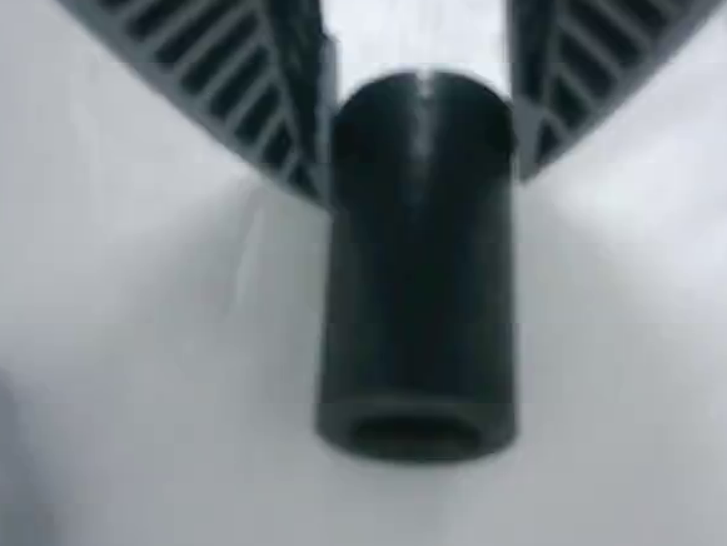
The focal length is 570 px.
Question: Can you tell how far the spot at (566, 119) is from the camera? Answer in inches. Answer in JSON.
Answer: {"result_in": 3.7}

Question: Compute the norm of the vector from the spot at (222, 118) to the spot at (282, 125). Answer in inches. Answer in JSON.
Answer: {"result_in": 0.5}

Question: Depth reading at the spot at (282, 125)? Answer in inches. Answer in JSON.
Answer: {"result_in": 4.0}

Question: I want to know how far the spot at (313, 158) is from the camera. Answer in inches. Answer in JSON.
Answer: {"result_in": 4.2}

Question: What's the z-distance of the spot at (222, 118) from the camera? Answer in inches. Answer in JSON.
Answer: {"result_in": 3.6}

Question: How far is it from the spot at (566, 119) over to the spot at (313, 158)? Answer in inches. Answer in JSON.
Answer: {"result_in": 1.8}

